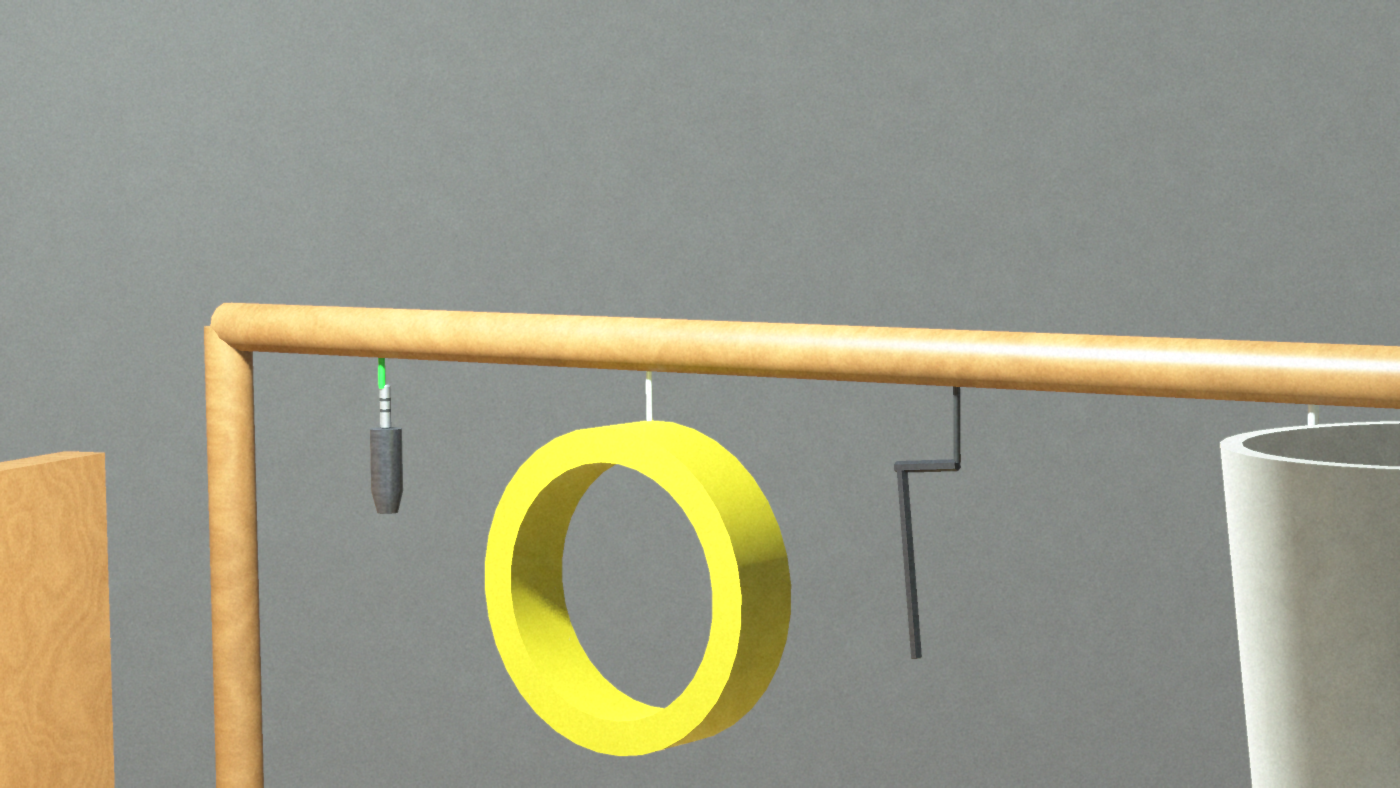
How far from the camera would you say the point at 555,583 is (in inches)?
40.00

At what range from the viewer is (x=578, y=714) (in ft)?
3.239

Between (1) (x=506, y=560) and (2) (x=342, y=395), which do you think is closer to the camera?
(1) (x=506, y=560)

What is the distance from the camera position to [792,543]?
13.313 ft

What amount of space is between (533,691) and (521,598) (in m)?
0.028

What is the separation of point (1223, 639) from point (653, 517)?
733 mm

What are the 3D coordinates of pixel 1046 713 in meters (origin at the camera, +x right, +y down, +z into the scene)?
(0.427, 0.393, 4.126)

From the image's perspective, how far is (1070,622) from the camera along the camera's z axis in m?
4.121

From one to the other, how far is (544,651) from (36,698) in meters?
0.444

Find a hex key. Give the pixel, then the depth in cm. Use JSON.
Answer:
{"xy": [908, 538], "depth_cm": 93.6}

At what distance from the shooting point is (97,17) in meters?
3.876

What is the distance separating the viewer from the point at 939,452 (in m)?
4.077

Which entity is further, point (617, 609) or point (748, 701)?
point (617, 609)

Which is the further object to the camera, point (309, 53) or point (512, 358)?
point (309, 53)

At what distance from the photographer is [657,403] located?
4.017 m

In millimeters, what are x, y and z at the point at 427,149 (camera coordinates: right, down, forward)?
(-321, -288, 3949)

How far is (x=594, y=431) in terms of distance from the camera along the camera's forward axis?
3.199ft

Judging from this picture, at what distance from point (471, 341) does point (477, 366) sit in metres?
2.961
